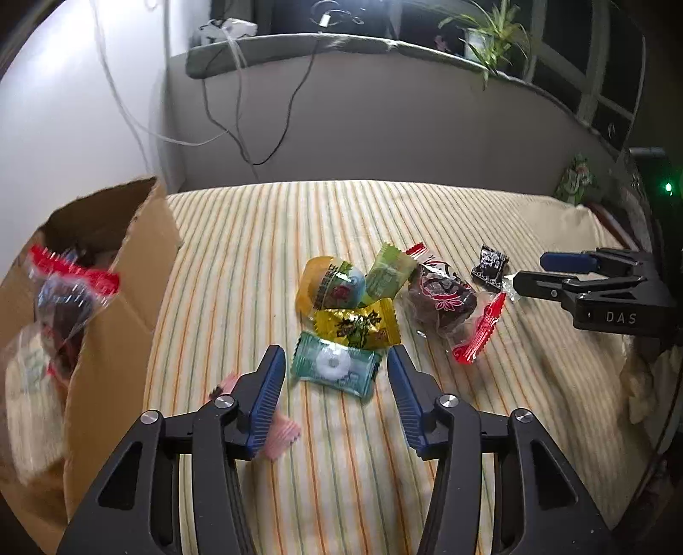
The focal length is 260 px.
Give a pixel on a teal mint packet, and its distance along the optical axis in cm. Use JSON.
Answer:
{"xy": [335, 369], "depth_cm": 13.1}

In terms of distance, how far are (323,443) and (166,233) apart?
173 mm

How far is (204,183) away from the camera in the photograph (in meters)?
0.551

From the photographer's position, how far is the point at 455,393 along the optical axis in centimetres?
12.9

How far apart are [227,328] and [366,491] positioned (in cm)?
11.9

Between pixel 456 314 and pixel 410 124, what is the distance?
0.544 m

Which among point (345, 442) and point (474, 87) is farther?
point (474, 87)

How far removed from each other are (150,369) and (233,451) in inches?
4.00

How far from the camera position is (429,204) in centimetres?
25.0

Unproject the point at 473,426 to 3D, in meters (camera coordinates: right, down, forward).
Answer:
(0.040, 0.042, 0.061)

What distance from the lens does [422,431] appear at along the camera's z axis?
0.069 meters

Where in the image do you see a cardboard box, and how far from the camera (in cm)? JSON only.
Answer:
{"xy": [119, 308], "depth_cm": 9.7}

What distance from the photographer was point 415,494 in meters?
0.091

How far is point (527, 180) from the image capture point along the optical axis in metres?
0.640

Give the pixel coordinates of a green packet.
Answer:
[576, 179]

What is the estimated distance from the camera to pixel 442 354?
0.476 ft

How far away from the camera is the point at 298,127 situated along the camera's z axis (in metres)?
0.492

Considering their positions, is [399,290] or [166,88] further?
[166,88]

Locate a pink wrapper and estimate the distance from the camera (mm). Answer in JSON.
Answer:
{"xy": [280, 435], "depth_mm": 110}

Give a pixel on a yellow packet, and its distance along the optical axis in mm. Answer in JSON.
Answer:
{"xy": [354, 326], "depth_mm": 144}

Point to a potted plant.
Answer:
[490,30]

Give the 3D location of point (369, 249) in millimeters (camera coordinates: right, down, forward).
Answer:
(25, -26, 199)
